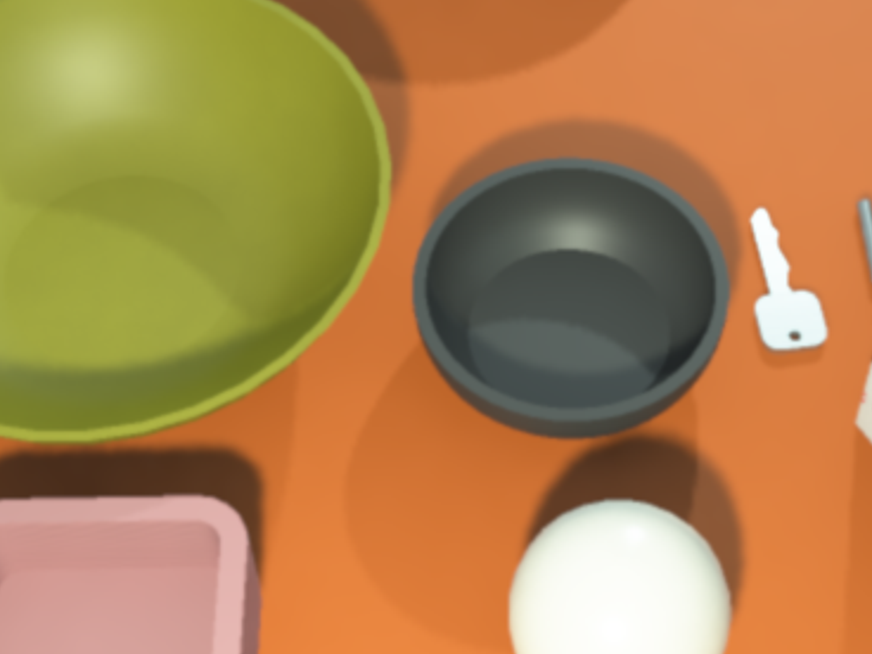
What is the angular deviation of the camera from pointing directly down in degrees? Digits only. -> 33
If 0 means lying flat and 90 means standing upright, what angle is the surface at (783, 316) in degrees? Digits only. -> 0
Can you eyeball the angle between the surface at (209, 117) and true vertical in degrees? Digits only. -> 50
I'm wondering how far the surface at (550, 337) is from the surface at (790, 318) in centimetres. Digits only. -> 7
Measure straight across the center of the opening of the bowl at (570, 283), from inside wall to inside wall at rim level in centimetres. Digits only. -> 8
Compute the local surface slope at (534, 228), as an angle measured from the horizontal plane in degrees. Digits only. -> 49
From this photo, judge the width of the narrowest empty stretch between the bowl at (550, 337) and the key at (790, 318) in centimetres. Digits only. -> 2
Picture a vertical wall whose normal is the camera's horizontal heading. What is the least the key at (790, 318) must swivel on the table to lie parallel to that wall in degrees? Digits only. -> 83
